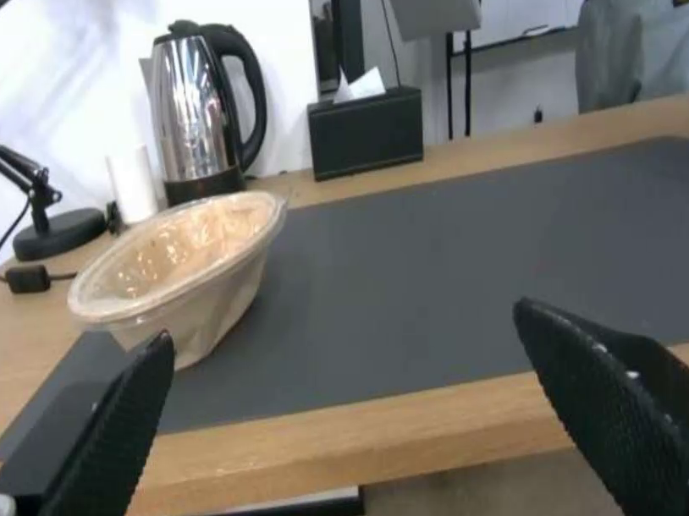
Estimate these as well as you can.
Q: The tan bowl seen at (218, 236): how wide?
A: 128 millimeters
